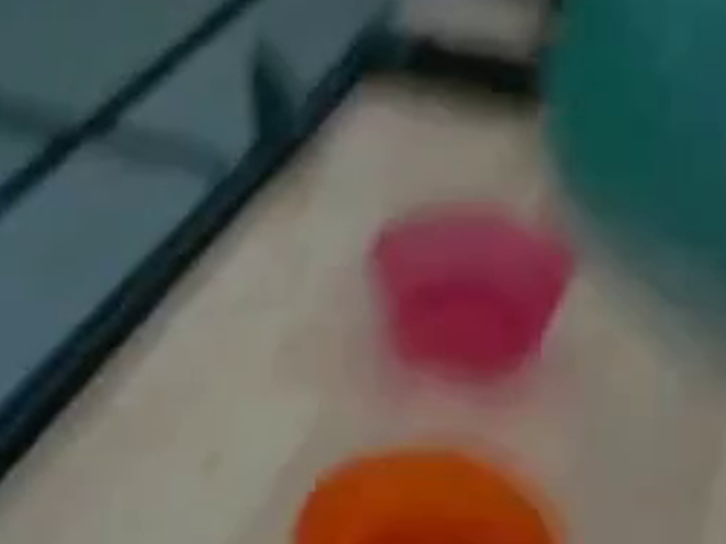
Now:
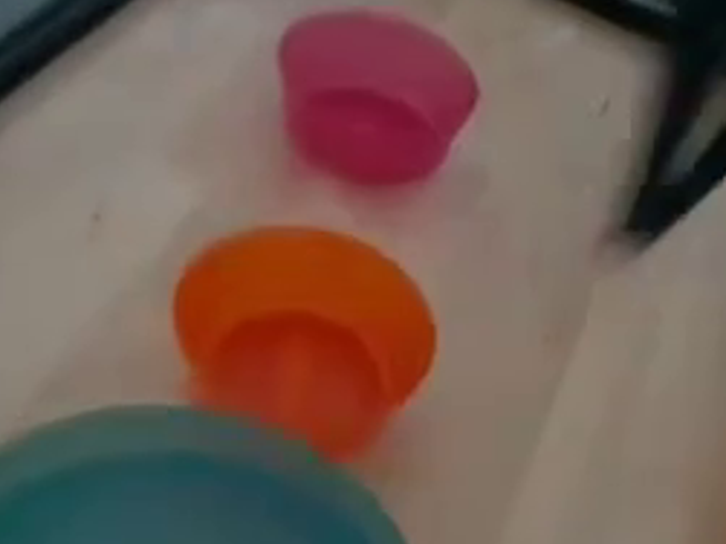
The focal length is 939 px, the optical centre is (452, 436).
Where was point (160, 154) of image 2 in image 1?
[268, 382]
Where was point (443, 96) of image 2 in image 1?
[537, 280]
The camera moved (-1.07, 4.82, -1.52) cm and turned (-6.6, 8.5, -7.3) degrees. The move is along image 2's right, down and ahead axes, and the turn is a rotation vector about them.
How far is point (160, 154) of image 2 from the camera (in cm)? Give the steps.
In image 1: (268, 382)
Lens distortion: small
With the camera's turn undone = (268, 382) rotated by (6.6, -8.5, 7.3) degrees = (130, 234)
Parallax in y = 234 - 154 = 80 px
Pixels from centre = 234 - 436 = -202 px
Depth = (focal length * move down - pixels from centre * move ahead) / parallax = (939 * 4.82 - (-202) * (-1.52)) / 80 = (4525.98 - 307.04) / 80 = 4218.94 / 80 = 52.7 cm
